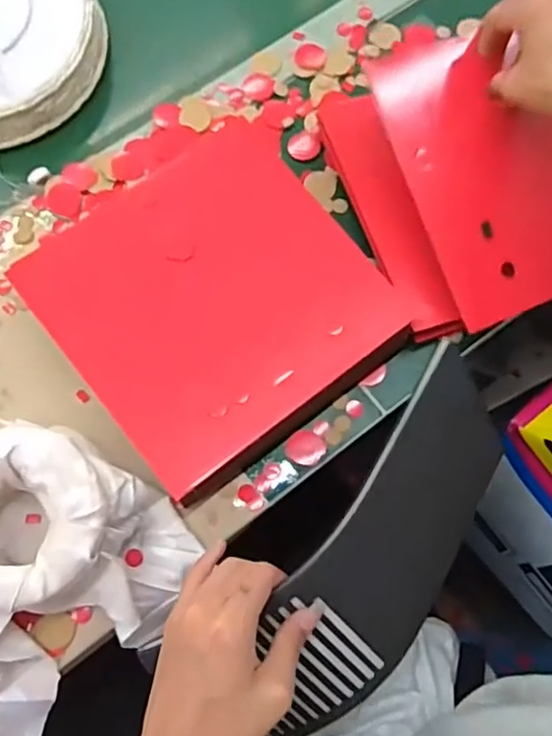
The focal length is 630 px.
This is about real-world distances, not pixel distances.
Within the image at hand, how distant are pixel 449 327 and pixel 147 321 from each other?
235 millimetres

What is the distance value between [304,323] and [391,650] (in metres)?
0.25

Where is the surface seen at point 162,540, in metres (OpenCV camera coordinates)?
(-0.086, 0.133, 0.469)

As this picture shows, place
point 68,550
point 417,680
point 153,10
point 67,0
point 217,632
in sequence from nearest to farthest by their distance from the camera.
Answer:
point 217,632
point 68,550
point 417,680
point 67,0
point 153,10

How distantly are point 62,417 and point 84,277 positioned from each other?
114mm

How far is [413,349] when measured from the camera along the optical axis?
521 millimetres

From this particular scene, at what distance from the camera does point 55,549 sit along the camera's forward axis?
414 millimetres

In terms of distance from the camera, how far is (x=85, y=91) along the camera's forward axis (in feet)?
1.97

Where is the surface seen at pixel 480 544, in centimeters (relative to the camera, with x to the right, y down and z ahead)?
(27.7, 24.0, 81.1)

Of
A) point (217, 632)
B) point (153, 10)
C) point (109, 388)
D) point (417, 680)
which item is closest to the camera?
point (217, 632)

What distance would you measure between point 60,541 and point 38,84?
1.281ft

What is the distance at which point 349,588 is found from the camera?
388 mm

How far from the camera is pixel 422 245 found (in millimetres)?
510

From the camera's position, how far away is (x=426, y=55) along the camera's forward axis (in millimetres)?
608

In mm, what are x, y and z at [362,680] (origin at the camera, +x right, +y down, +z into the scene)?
(60, 220, 413)

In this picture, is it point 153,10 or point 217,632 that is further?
point 153,10

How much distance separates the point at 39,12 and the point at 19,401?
0.34 meters

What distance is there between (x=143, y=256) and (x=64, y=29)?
24.5 cm

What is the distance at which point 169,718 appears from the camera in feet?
1.08

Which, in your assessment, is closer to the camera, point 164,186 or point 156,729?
point 156,729

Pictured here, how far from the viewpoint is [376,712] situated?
493 millimetres

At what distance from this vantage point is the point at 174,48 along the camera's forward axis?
87.3cm
